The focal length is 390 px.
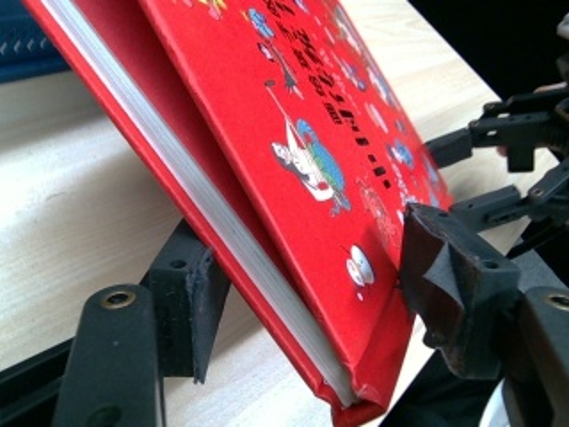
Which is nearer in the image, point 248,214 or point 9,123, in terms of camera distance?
point 248,214

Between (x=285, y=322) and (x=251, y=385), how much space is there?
0.376ft

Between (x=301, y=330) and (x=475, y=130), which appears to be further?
(x=475, y=130)

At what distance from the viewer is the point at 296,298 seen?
81mm

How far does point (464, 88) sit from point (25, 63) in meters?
0.427

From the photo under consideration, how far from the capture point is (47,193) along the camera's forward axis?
180mm

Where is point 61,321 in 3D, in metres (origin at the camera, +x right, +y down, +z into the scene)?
(-0.091, 0.044, 0.157)

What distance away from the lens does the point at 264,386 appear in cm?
18.0

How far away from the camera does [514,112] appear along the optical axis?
27.6 cm

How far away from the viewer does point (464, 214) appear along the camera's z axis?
23.5 centimetres

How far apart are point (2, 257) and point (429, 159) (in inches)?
10.10

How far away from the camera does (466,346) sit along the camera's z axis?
2.96 inches

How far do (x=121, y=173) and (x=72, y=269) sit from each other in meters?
0.057

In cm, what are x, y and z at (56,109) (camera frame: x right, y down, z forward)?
(-12.2, -5.5, 20.4)

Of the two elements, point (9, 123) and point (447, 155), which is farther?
point (447, 155)

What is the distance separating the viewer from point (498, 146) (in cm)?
28.6

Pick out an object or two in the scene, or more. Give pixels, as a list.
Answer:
- book (281, 168)

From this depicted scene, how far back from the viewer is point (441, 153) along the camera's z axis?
11.43 inches
